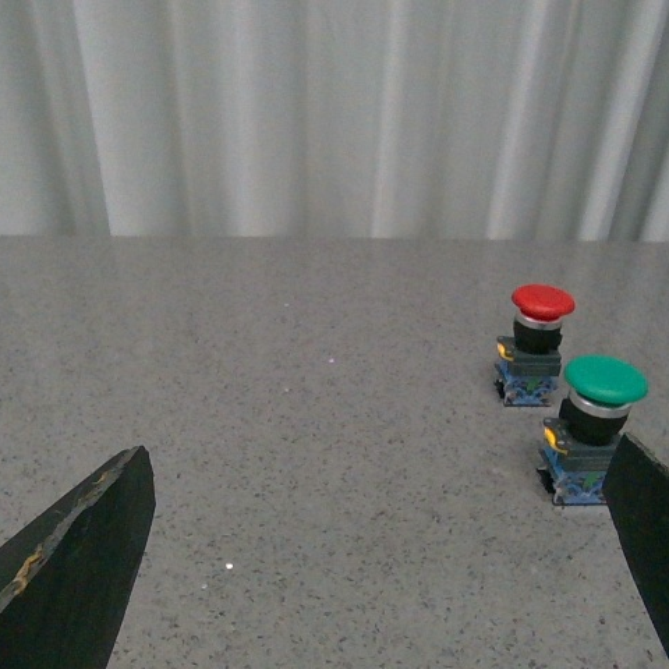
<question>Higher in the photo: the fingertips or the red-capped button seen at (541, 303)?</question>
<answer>The red-capped button seen at (541, 303) is higher in the photo.</answer>
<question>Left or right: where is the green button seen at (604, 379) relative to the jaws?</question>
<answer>For the green button seen at (604, 379), it's right.</answer>
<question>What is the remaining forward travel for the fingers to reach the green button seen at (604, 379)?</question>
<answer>Something like 5.8 inches.</answer>
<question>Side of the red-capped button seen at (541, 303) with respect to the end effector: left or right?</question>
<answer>Right.</answer>
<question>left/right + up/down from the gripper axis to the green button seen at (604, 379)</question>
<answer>The gripper should go 5.1 inches right and 3.2 inches down.</answer>
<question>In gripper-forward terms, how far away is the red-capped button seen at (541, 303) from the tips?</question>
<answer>Roughly 9.1 inches.</answer>
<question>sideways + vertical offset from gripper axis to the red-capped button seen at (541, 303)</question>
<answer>You'd move 5.0 inches right and 3.2 inches down.</answer>
